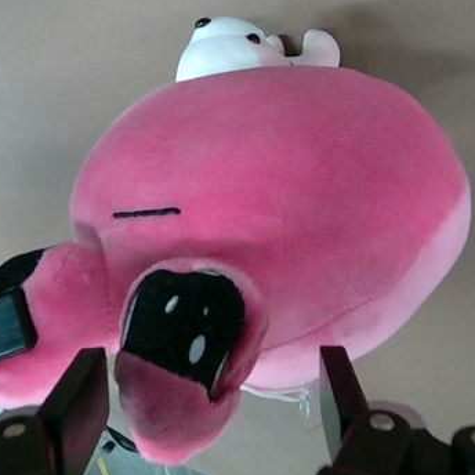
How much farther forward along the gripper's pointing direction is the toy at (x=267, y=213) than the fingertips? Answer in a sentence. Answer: To be level with the toy at (x=267, y=213), the gripper must still advance 71 millimeters.
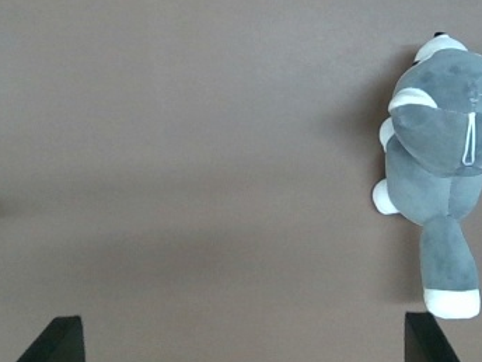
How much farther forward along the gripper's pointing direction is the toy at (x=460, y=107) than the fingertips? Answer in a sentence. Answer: To be level with the toy at (x=460, y=107), the gripper must still advance 304 millimeters.
